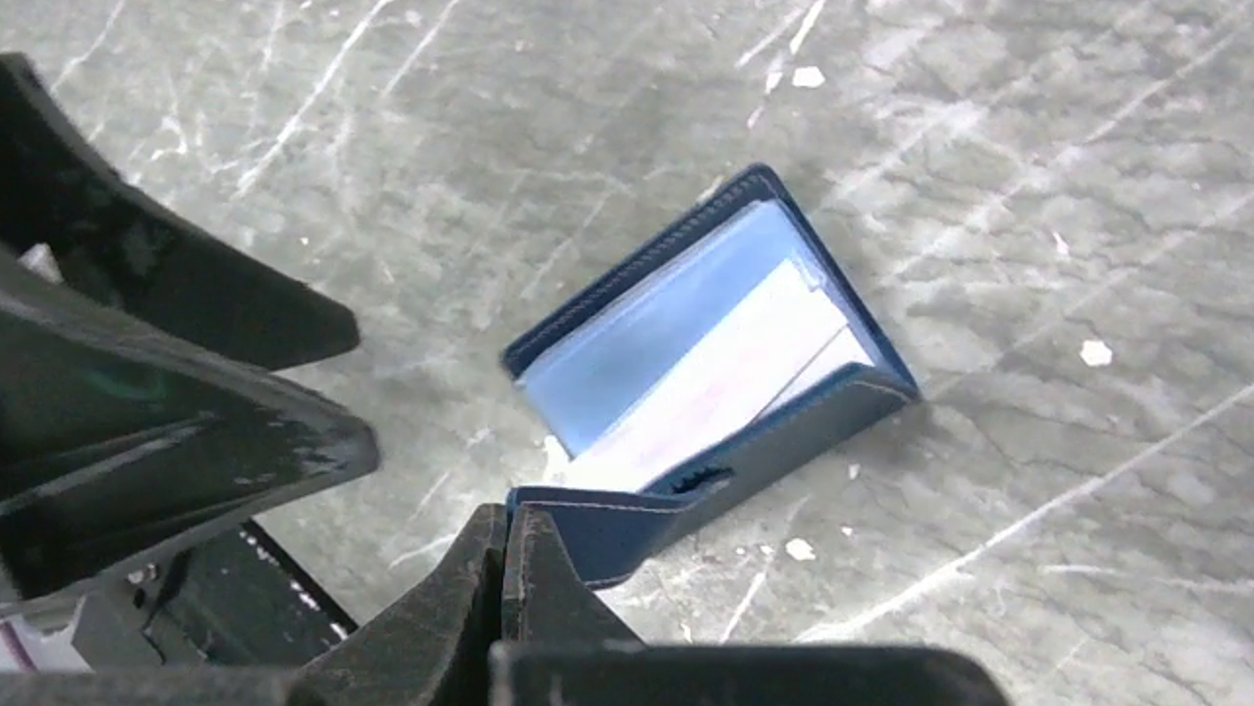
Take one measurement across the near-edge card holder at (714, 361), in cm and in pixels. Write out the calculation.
Physical size ≈ 8.3 cm
Edges: (601, 279), (748, 496)
Apparent size = √((748 − 601)² + (496 − 279)²) = 262 px
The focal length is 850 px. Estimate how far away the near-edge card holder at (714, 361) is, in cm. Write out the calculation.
Distance = focal length × physical size ÷ apparent size = 850 × 8.3 ÷ 262 = 26.9 cm
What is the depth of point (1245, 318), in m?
0.203
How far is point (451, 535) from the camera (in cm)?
32.1
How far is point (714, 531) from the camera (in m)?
0.269
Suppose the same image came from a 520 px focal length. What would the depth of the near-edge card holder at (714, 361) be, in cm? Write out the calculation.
Distance = focal length × physical size ÷ apparent size = 520 × 8.3 ÷ 262 = 16.5 cm
